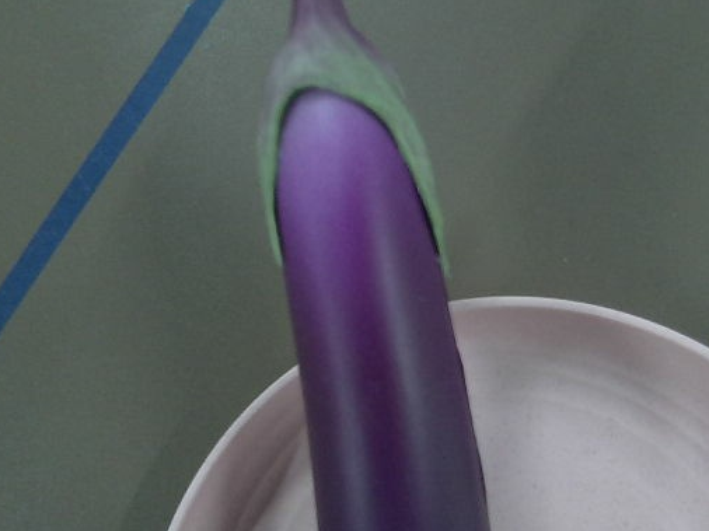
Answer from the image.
[INFO] the surface at 491,313 camera distance: 18.2 centimetres
[INFO] range to the surface at 107,146: 23.5 centimetres
[INFO] closest to lens, the surface at 348,391 or the surface at 160,422: The surface at 348,391
[INFO] line length the surface at 348,391 to the surface at 160,422: 10.7 centimetres
[INFO] the surface at 456,407 depth value: 13.9 centimetres
[INFO] Euclidean distance the surface at 479,509 to the surface at 456,407: 2.3 centimetres
[INFO] range to the surface at 408,287: 13.7 centimetres
